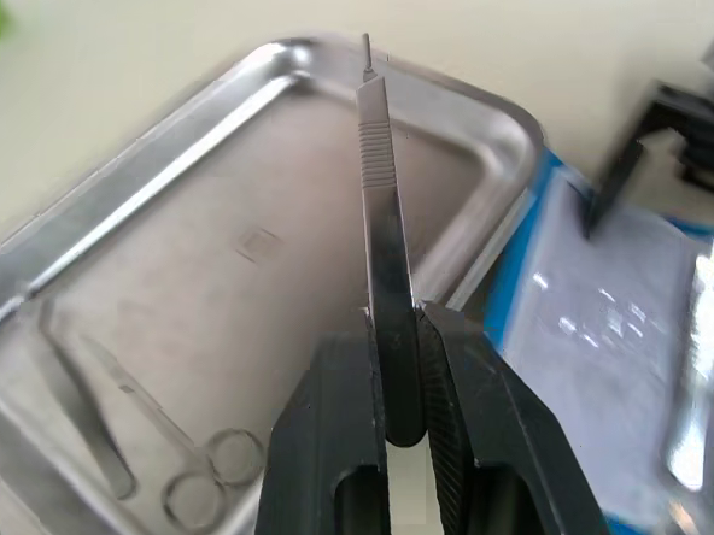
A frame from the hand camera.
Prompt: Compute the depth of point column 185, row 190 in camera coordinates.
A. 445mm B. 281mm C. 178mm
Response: B

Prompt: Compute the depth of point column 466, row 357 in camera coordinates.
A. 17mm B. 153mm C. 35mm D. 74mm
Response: D

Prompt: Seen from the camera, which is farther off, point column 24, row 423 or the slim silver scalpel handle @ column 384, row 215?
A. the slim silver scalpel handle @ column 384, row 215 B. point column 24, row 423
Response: B

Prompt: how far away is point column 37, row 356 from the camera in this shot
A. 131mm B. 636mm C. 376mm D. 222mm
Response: D

